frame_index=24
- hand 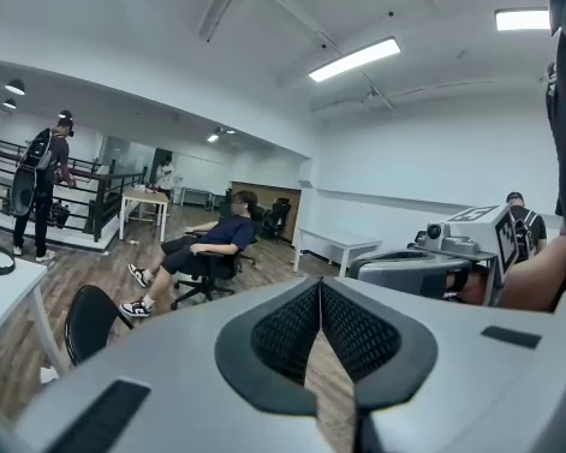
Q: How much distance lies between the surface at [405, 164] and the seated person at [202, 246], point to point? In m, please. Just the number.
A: 2.9
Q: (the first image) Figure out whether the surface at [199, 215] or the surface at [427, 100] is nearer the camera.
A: surface at [427, 100]
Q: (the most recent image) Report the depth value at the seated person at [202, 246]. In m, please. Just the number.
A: 1.5
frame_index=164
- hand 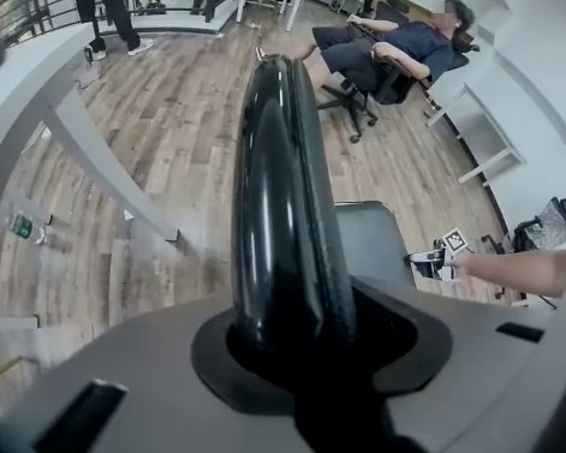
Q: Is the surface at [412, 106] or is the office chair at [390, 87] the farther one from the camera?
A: surface at [412, 106]
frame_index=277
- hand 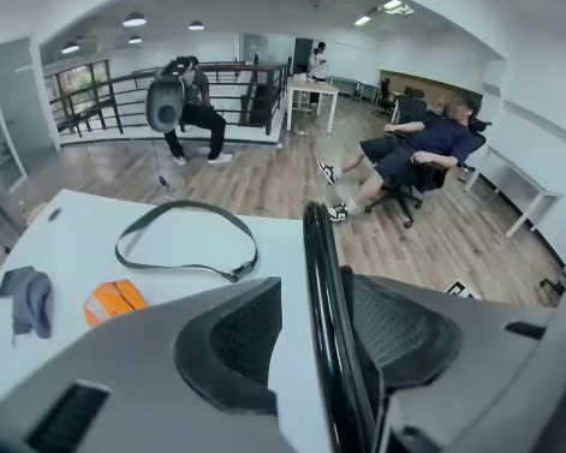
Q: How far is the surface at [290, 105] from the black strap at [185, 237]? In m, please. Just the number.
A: 2.8
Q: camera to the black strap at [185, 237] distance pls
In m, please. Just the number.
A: 0.4
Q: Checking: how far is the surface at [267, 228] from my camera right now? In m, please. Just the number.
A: 0.4
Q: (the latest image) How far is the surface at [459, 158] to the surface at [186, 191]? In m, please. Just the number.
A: 2.3
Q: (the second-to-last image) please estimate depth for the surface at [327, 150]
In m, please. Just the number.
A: 1.1
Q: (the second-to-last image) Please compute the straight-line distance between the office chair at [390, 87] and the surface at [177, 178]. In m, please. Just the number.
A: 1.3
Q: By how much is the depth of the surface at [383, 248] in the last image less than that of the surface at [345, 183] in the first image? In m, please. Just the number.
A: 1.9
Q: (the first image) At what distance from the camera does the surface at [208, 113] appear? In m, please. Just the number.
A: 2.4
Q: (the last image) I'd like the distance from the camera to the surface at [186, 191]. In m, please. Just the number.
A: 1.7
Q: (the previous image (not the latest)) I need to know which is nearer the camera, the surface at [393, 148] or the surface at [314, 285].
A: surface at [314, 285]
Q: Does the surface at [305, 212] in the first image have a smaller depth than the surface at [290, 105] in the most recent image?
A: No.
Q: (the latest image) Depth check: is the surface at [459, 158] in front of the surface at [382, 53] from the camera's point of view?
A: Yes.
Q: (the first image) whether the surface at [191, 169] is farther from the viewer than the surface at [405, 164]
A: Yes.
